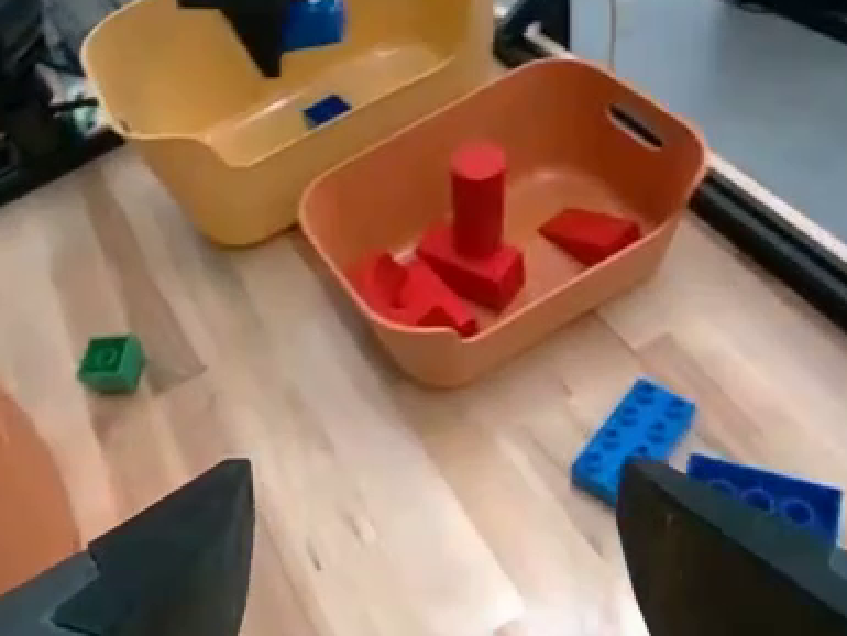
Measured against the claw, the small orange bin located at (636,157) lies right.
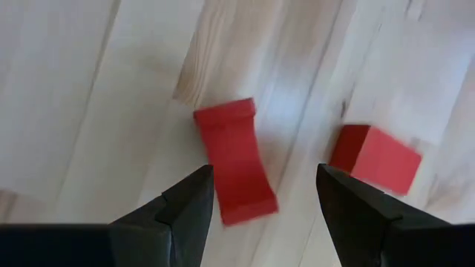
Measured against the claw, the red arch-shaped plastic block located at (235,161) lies left.
